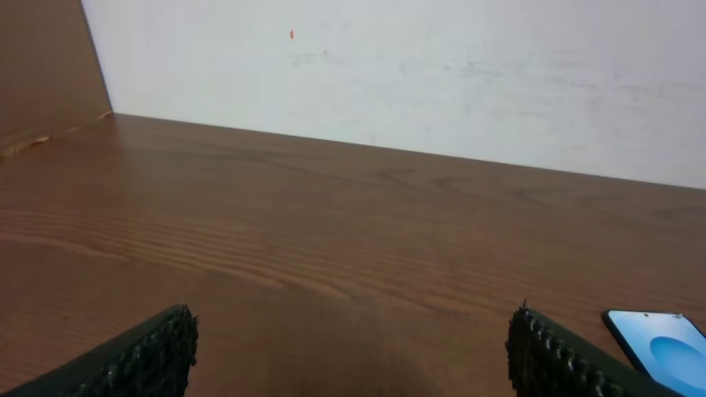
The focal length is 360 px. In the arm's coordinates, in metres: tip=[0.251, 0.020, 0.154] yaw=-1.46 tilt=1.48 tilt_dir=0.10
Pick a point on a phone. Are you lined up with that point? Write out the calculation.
Phone: pixel (660, 340)
Where the gripper would land if it went straight down: below the picture
Gap right in the picture ≈ 0.268 m
Gap up in the picture ≈ 0.129 m
Picture right, in the arm's axes = (cos(yaw), sin(yaw)) = (cos(-1.46), sin(-1.46)) = (0.111, -0.994)
Picture up, in the arm's axes = (-sin(yaw), cos(yaw)) = (0.994, 0.111)
Move = gap right * picture right + gap up * picture up = 0.268 * (0.111, -0.994) + 0.129 * (0.994, 0.111) = (0.158, -0.252) m
Target = tip + move = (0.251, 0.020) + (0.158, -0.252) = (0.409, -0.232) m
Length of the move = sqrt(0.158^2 + (-0.252)^2) = 0.297 m
Lined up (within 0.02 m)? 0.297 >= 0.02, so no
